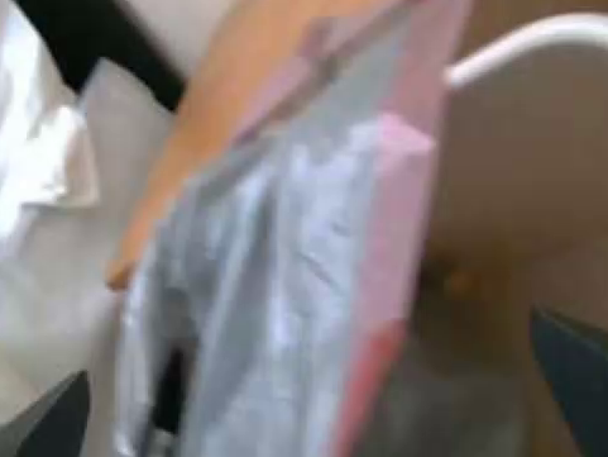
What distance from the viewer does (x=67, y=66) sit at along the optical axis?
31.85 inches

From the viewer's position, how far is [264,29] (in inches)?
23.74

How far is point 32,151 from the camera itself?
709 millimetres

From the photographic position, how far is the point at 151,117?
81.2 centimetres

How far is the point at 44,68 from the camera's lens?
0.741 metres

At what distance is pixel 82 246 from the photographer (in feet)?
2.256

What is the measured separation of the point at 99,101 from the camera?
77.7 centimetres

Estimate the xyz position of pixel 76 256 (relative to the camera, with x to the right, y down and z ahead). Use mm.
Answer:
(-259, 24, 680)

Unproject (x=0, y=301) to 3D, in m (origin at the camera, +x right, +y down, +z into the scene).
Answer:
(-0.319, 0.058, 0.620)

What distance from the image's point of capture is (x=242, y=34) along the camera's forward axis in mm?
673

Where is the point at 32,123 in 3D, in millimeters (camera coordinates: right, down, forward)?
(-330, -95, 727)

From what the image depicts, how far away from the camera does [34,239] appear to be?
0.663m

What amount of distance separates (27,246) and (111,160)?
0.136 metres
